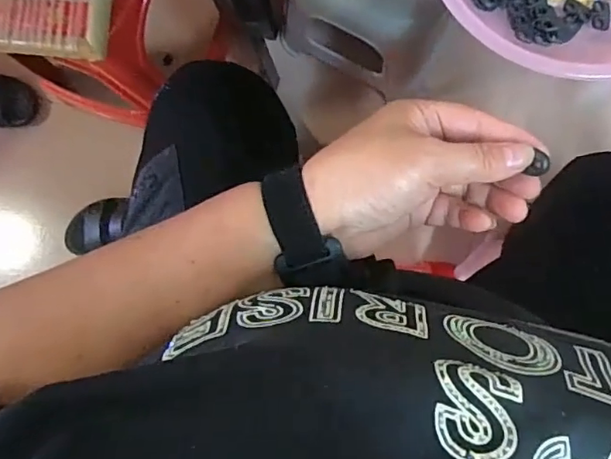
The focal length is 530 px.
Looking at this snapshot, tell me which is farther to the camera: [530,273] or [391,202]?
[530,273]

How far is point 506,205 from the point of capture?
292 mm

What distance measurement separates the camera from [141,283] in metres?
0.263

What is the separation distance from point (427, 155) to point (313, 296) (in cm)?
8.7

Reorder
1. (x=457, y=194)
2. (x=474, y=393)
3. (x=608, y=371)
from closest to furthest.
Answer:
(x=474, y=393), (x=608, y=371), (x=457, y=194)

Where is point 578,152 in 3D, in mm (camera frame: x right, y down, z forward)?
(518, -146, 969)

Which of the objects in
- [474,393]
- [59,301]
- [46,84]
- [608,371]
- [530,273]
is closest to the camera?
[474,393]

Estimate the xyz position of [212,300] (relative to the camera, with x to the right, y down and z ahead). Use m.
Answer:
(-0.045, 0.034, 0.273)

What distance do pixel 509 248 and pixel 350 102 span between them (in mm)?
514

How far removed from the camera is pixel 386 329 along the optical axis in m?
0.222

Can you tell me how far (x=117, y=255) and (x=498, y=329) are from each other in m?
0.181

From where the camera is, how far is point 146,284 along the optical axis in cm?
26.4

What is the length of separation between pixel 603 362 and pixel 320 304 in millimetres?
126

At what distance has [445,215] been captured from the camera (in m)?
0.311

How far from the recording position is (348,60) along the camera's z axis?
936 millimetres

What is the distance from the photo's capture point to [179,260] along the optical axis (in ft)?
0.871

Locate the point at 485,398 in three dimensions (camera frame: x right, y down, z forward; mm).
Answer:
(63, 58, 190)

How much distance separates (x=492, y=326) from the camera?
0.794 ft

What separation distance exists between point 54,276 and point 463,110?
0.227 m

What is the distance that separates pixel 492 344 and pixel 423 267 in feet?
2.525

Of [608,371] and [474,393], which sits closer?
[474,393]

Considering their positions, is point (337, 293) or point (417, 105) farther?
point (417, 105)

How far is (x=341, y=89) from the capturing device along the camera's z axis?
3.538 ft
